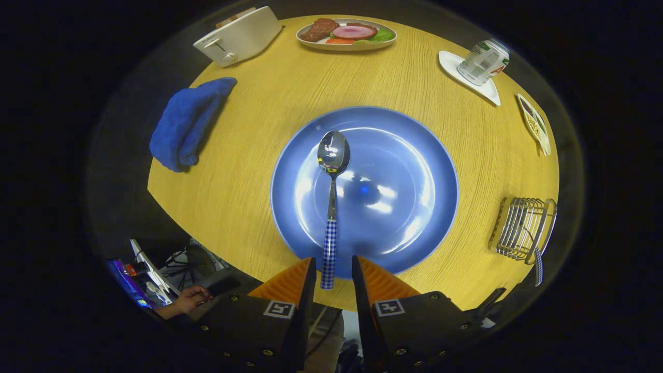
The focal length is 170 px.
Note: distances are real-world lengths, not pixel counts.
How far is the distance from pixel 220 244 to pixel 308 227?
16.5cm

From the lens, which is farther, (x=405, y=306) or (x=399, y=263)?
(x=399, y=263)

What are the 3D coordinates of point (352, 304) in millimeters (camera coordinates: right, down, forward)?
(25, 182, 191)

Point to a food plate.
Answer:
[346,35]

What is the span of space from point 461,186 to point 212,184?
0.367 meters

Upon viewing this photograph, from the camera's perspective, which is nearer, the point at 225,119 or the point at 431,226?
the point at 431,226

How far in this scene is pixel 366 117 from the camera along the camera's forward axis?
175 mm

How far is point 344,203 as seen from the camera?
18.9 cm

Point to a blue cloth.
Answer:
(186, 124)

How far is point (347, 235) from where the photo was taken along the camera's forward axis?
0.188m

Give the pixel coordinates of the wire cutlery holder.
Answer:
[523,228]

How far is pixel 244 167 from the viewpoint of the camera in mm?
214

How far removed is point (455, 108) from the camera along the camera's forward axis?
0.586 ft

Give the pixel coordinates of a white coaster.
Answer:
[489,87]

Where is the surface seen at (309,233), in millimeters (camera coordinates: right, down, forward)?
(-29, 53, 187)

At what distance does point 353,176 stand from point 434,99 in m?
0.188

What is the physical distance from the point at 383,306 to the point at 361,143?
17.8cm

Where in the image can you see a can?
[483,62]

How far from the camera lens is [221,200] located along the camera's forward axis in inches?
8.59

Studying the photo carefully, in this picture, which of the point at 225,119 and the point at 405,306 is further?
the point at 225,119

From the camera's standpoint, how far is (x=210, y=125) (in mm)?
215

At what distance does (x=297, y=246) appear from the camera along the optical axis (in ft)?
0.561

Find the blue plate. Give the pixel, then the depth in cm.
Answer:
(414, 171), 18.0 cm
